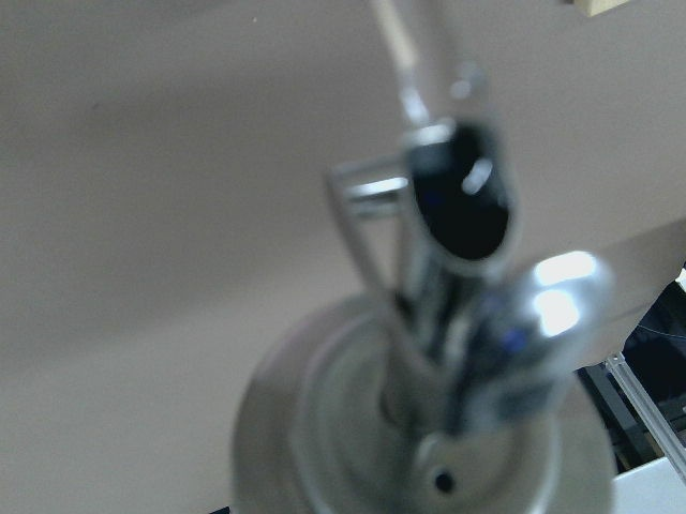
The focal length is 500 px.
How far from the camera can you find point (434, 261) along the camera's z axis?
8.86 inches

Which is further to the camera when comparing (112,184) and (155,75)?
(112,184)

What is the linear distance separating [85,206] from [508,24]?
0.953ft

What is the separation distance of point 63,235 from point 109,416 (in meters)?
0.32

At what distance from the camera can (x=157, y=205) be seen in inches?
13.24

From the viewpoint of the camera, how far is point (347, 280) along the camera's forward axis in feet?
1.61

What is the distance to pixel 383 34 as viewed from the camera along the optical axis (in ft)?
0.94

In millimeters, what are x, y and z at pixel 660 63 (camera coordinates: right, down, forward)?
(244, -148, 381)

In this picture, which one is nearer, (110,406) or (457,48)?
(457,48)

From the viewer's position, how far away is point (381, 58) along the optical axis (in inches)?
11.74

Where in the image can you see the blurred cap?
(460, 213)

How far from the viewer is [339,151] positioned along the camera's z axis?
1.145 ft

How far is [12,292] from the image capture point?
359 mm

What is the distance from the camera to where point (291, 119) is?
31.4 cm

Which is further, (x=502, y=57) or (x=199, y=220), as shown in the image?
(x=199, y=220)

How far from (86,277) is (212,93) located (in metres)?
0.18

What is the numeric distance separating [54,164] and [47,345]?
8.15 inches

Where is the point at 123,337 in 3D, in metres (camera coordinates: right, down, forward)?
(-0.200, 0.075, 0.449)
